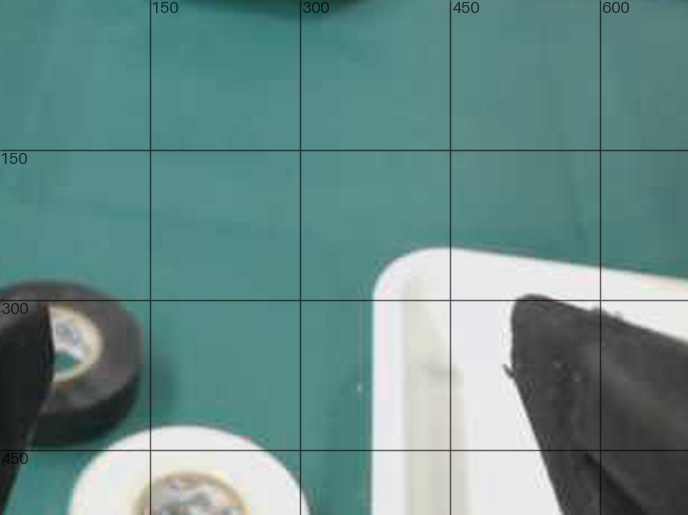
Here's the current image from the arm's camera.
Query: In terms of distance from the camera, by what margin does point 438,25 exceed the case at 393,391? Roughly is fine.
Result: 11 inches
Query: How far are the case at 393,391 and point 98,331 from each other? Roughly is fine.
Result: 4 inches
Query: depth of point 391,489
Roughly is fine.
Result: 18 inches
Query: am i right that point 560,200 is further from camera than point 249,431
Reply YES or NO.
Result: YES
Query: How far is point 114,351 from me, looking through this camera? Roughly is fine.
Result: 20 inches
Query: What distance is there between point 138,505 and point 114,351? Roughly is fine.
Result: 3 inches
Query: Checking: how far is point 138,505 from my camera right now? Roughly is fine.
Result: 18 inches
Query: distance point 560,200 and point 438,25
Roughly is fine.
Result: 6 inches
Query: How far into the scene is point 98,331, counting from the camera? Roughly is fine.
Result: 20 inches
